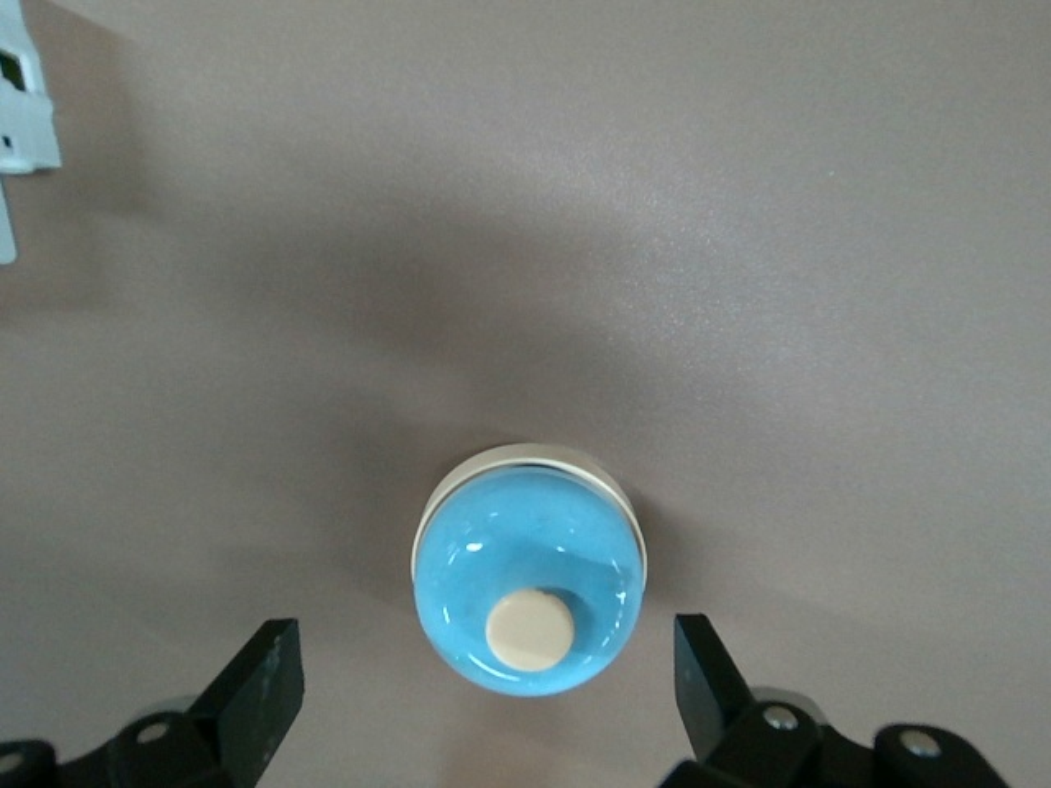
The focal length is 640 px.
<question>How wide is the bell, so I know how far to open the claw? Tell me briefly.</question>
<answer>Roughly 5.7 centimetres.</answer>
